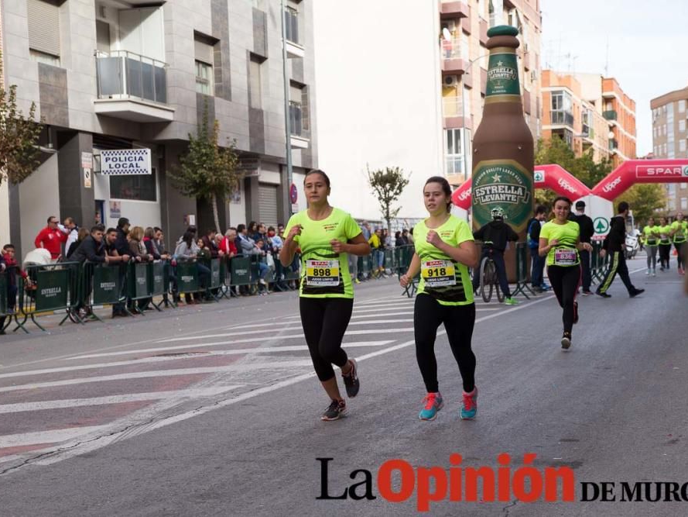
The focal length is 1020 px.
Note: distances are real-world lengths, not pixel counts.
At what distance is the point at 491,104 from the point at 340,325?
66.1 ft

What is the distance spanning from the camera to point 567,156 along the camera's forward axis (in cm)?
7248

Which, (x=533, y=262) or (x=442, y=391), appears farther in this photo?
(x=533, y=262)

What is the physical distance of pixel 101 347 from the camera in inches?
550

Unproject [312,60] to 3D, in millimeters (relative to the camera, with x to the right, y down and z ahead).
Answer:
(-1361, -8464, 43809)

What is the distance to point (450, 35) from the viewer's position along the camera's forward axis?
60.8 m

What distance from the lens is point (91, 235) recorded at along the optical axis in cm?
1935

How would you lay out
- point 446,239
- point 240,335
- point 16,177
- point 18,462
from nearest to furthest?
point 18,462 → point 446,239 → point 240,335 → point 16,177

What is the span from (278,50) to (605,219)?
47.2ft

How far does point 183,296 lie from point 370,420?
17563 mm

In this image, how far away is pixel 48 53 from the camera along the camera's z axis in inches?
1049

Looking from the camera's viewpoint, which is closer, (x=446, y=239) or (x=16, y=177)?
(x=446, y=239)

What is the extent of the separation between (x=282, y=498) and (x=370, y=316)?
1214 centimetres

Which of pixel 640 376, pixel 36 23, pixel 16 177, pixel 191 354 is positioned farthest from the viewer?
pixel 36 23

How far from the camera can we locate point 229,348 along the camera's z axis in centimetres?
1278

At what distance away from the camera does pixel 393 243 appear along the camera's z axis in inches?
1905

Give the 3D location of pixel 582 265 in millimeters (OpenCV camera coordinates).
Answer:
(5013, 146, 21498)

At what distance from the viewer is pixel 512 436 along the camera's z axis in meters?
6.67

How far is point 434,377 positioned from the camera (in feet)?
24.4

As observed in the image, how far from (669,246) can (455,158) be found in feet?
89.8

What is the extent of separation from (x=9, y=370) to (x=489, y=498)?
26.3 ft

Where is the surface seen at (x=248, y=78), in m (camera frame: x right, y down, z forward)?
(-3.56, -6.71, 38.15)

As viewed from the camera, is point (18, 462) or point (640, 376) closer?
point (18, 462)
